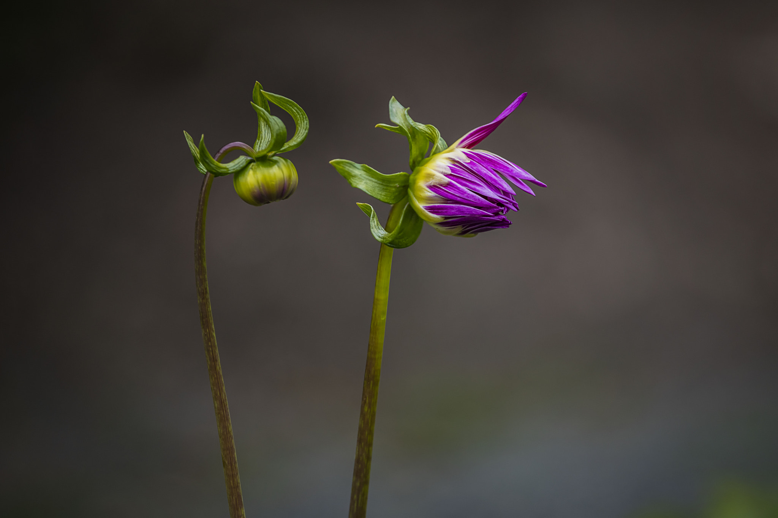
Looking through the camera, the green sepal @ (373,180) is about 208 mm away.
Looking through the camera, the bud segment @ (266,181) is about 208 mm away.
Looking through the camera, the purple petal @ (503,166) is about 211 mm away.
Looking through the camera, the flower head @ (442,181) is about 205 mm away.
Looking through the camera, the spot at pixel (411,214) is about 214 mm away.
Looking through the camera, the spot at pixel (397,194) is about 214 mm away.
